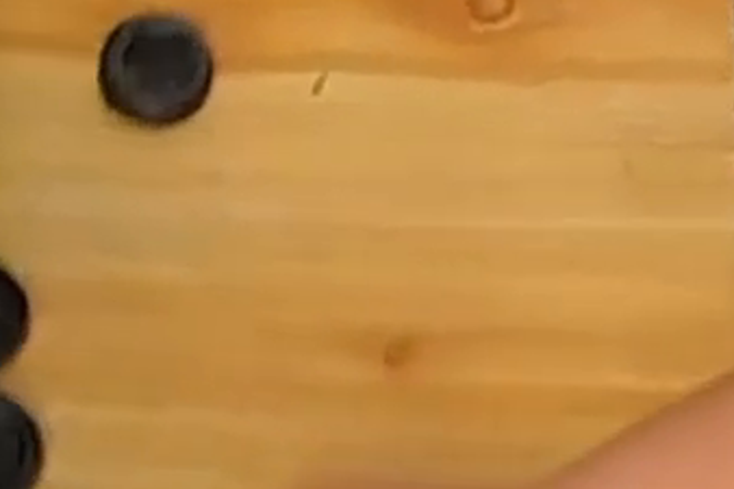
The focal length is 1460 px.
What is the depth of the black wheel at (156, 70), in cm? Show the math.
Edge pixels: (96, 70), (215, 70)
Real span ≈ 5.1 cm
Span in pixels = 215 − 96 = 119 px
Distance = focal length × real span ÷ span in pixels = 1460 × 5.1 ÷ 119 = 62.6 cm
